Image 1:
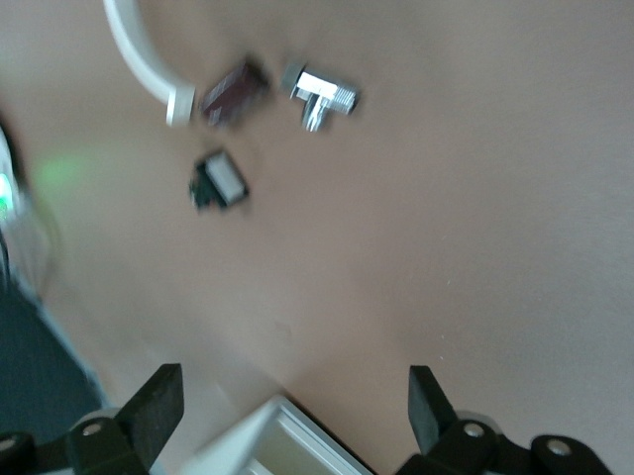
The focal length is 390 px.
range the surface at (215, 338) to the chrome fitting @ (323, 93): 36 centimetres
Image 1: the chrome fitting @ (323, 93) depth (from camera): 28 centimetres
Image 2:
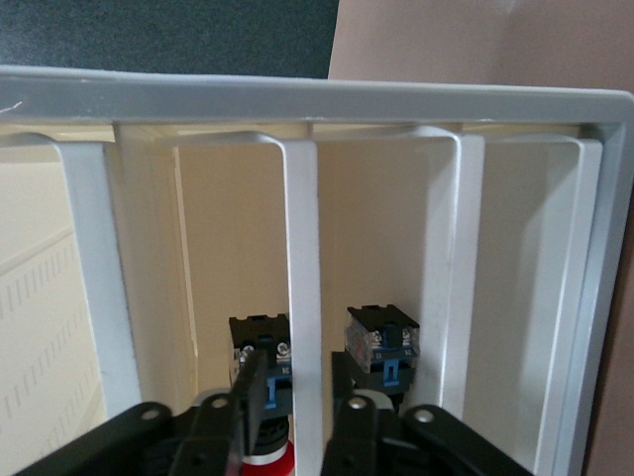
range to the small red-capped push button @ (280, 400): 18 centimetres
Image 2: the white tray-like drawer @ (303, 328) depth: 15 centimetres
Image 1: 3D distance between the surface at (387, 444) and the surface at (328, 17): 45 centimetres
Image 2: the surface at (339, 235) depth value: 28 centimetres
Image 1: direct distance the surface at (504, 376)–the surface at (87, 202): 52 centimetres
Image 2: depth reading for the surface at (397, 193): 20 centimetres
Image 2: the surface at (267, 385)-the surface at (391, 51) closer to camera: the surface at (267, 385)
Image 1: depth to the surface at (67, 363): 74 centimetres
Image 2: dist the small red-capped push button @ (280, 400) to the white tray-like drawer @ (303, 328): 5 centimetres
